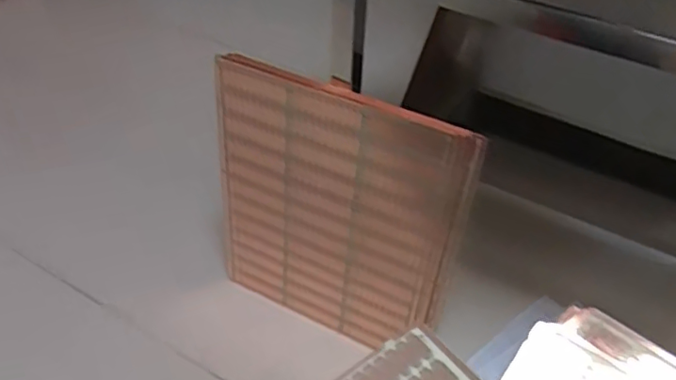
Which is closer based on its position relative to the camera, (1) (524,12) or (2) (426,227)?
(2) (426,227)

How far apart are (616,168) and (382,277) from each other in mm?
633

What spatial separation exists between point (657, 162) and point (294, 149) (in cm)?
79.1

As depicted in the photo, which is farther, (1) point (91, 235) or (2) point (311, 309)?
(1) point (91, 235)

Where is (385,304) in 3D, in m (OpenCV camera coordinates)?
(0.074, 0.177, 0.925)

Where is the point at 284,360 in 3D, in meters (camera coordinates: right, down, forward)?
(-0.096, 0.307, 1.072)

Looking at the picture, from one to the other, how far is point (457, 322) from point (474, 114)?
43.8 cm

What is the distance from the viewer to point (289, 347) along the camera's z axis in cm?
105.9

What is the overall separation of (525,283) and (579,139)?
0.368 metres

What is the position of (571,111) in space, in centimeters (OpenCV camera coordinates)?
(52.6, -17.7, 134.2)

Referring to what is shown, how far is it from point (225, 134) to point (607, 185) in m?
0.822

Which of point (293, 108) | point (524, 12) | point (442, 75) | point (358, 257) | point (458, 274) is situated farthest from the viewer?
point (442, 75)

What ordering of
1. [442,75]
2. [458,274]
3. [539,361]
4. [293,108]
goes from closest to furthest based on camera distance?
1. [539,361]
2. [293,108]
3. [458,274]
4. [442,75]

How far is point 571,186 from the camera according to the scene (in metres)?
1.268

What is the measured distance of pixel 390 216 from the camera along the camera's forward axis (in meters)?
0.815

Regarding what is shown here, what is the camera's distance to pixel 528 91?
1340 millimetres

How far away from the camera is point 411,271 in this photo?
85.3 centimetres

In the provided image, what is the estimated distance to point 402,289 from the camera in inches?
34.61

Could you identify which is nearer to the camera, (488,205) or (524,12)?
(488,205)

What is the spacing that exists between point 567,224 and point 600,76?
17.72 inches

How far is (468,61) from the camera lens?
4.303 feet

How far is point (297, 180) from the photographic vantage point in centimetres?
87.0

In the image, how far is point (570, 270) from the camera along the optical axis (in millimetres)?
1017
